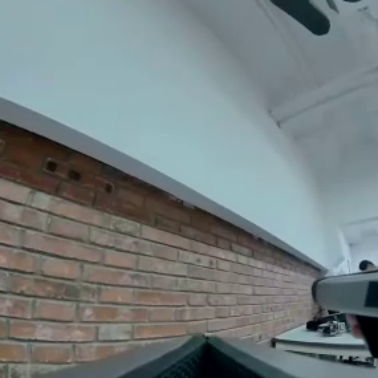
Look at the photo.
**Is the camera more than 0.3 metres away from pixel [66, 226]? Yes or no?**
yes

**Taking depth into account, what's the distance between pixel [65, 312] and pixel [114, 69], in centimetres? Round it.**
Straight line: 83 centimetres.

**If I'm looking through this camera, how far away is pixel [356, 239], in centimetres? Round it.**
362 centimetres.

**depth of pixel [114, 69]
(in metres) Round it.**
That's 0.72 metres.

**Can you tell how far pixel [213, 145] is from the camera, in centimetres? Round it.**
I'd say 103 centimetres.

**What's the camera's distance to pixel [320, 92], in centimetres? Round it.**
The depth is 173 centimetres.

